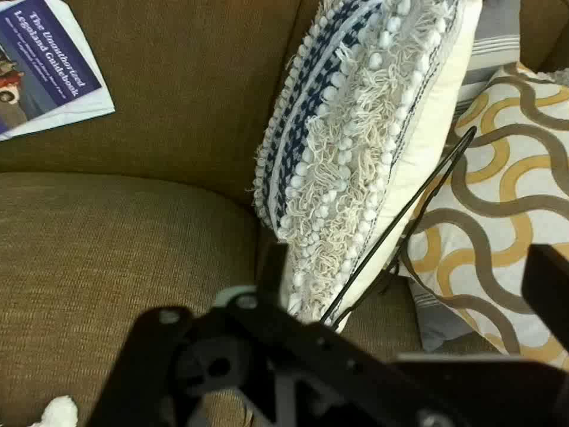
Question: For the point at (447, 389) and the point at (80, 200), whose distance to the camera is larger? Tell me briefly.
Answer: Probably the point at (80, 200).

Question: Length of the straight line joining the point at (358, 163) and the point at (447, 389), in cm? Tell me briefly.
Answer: Just about 39.8 cm.

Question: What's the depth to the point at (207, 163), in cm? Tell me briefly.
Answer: It's about 86.3 cm away.

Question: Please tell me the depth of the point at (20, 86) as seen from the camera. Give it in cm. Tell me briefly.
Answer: It's about 77.1 cm away.

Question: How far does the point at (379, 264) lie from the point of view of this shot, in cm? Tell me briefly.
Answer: Roughly 56.1 cm from the viewpoint.

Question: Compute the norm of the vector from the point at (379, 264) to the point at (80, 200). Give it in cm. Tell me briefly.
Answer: Roughly 51.7 cm in a straight line.

